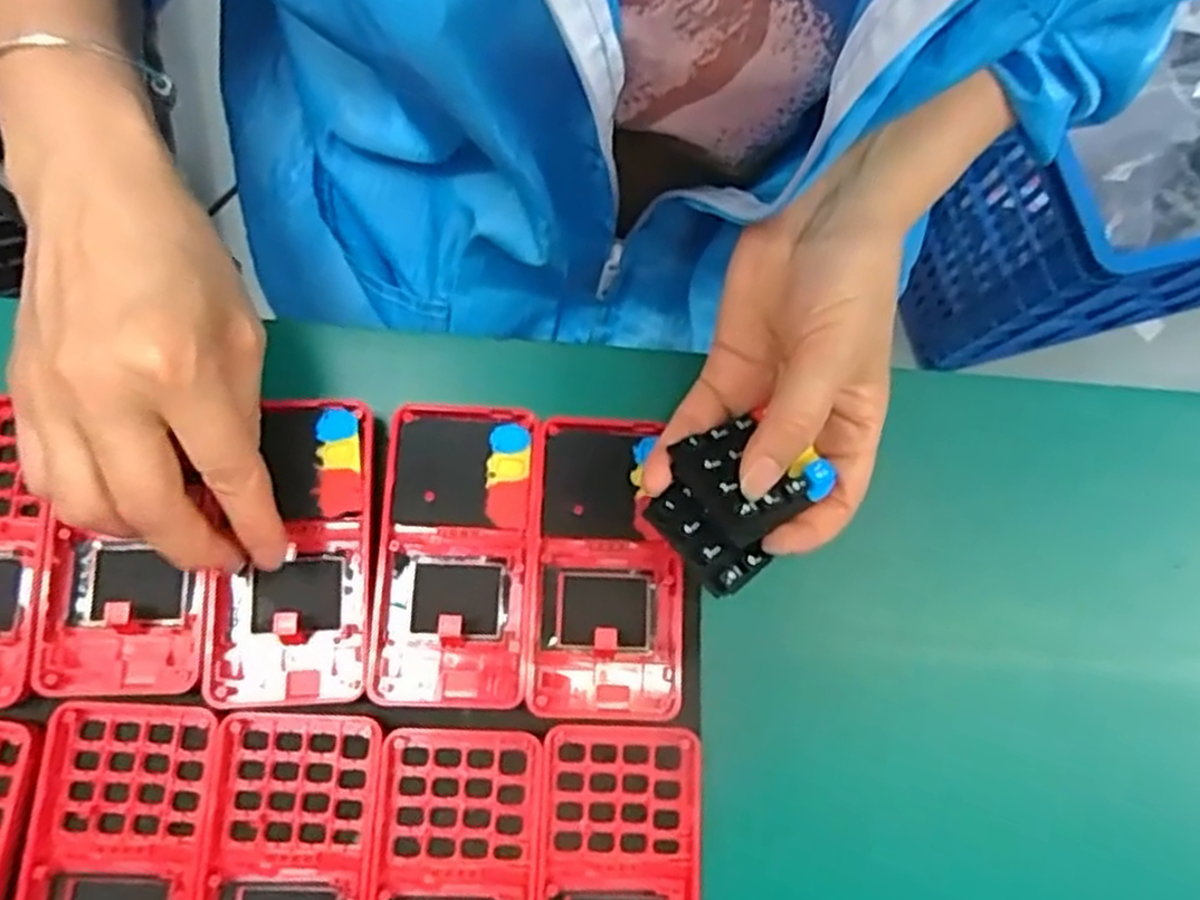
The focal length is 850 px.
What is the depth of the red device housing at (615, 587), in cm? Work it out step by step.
Edge pixels: (610, 420), (604, 720)
True size ≈ 12.5 cm
Size in pixels = √((610 − 604)² + (720 − 420)²) = 300 px
Distance = focal length × true size ÷ size in pixels = 850 × 12.5 ÷ 300 = 35.4 cm
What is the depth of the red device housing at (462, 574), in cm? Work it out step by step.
Edge pixels: (458, 405), (445, 708)
True size ≈ 12.4 cm
Size in pixels = √((458 − 445)² + (708 − 405)²) = 303 px
Distance = focal length × true size ÷ size in pixels = 850 × 12.4 ÷ 303 = 34.8 cm
